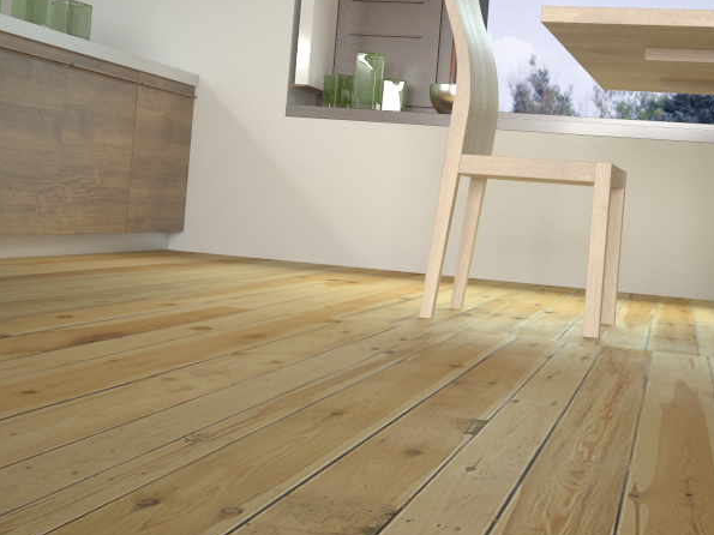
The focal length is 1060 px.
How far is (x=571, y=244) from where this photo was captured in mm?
4389

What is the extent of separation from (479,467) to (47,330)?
44.9 inches

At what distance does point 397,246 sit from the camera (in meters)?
4.60

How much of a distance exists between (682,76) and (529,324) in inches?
33.0

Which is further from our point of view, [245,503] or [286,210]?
[286,210]

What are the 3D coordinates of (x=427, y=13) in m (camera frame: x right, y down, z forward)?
(0.33, -1.19, 4.90)

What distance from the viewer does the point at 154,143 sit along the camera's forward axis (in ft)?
14.9

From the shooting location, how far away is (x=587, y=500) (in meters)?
1.13

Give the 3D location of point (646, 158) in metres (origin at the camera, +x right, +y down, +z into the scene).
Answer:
(1.19, -0.44, 4.28)

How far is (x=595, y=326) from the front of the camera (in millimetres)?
2632

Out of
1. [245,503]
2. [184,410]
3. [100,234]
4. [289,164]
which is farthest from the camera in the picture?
[289,164]

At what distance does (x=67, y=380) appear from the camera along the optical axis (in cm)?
161

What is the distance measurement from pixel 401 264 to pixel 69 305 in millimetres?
2238

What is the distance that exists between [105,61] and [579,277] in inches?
81.8

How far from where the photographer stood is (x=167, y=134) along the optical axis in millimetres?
4644

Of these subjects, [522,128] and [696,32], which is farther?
[522,128]

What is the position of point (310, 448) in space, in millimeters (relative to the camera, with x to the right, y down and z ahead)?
(-54, 214, 1290)

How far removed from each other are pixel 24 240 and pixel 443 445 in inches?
112

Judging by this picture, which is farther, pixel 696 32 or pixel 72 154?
pixel 72 154

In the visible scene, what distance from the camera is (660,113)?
4670 millimetres

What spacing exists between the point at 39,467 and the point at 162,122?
3590 mm

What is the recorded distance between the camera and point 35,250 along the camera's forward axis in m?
3.93

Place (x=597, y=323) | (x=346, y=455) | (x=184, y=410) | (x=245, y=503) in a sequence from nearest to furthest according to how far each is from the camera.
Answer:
1. (x=245, y=503)
2. (x=346, y=455)
3. (x=184, y=410)
4. (x=597, y=323)
